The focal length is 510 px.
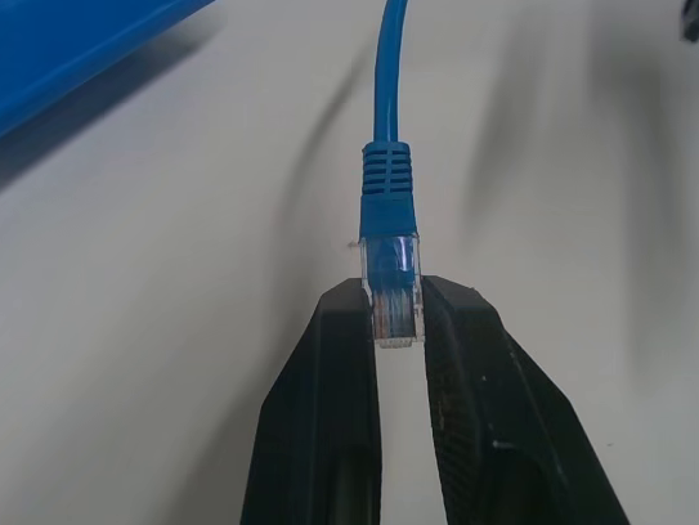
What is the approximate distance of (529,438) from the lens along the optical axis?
0.201 feet

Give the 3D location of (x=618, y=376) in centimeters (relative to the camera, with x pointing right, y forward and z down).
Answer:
(7.9, 14.8, 3.3)

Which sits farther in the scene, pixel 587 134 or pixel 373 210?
pixel 587 134

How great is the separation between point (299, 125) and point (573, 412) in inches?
6.07

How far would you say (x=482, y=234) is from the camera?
0.562 ft

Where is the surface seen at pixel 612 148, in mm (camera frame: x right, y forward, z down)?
(107, 203, -46)

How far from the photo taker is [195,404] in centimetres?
13.6

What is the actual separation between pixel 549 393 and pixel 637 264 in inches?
5.07

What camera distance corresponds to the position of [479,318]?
0.251 feet

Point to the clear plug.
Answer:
[391, 288]

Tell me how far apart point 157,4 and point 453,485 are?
0.572ft

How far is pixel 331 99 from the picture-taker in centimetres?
20.0

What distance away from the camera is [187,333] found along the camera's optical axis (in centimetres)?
14.6

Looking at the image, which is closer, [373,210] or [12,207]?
[373,210]

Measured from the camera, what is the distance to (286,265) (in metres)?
0.16

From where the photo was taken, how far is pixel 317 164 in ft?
0.60

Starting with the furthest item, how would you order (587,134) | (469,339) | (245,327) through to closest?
(587,134) → (245,327) → (469,339)

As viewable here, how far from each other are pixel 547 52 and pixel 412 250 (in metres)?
0.18
